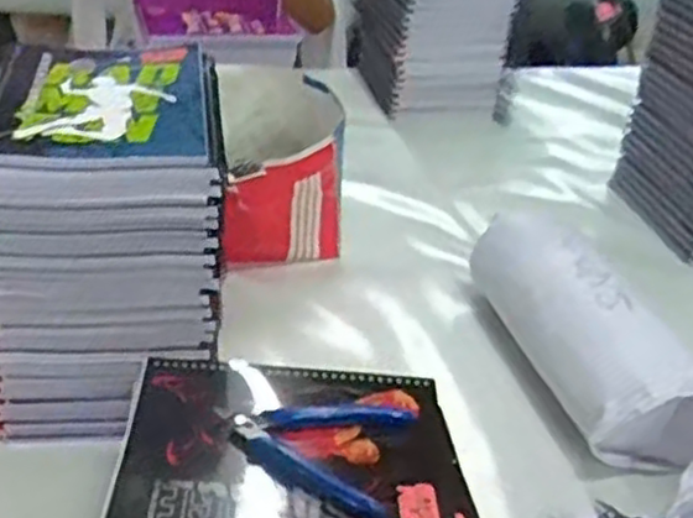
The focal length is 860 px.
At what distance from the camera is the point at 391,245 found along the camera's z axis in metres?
0.834

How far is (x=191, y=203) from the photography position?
1.787ft

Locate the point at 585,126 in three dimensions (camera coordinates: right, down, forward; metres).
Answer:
(0.332, -0.183, 1.211)

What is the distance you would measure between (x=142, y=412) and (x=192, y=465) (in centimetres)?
5.8

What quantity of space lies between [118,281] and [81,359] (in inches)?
2.89

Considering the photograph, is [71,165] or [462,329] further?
[462,329]

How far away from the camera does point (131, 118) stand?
57.8cm

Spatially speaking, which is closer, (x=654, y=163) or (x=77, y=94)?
(x=77, y=94)

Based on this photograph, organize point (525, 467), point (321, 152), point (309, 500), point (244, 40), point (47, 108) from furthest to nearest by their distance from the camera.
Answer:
point (244, 40)
point (321, 152)
point (525, 467)
point (47, 108)
point (309, 500)

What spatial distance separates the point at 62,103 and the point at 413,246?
15.18 inches

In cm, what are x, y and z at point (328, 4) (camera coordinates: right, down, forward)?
(-2.8, -37.9, 128.7)

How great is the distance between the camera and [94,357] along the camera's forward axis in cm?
60.0

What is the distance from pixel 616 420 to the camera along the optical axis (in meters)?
0.617

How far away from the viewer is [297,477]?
500 millimetres

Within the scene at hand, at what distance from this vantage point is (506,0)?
1.097 m

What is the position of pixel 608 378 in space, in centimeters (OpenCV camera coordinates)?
(18.8, 8.7, 62.3)

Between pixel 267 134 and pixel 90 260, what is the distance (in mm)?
432

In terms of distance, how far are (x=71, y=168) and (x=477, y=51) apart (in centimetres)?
74.7

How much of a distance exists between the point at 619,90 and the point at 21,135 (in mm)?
885

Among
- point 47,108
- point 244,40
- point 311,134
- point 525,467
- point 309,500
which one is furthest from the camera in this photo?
point 244,40

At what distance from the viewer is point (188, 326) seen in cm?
59.2

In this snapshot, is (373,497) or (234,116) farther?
(234,116)

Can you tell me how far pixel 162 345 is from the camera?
59.6 cm
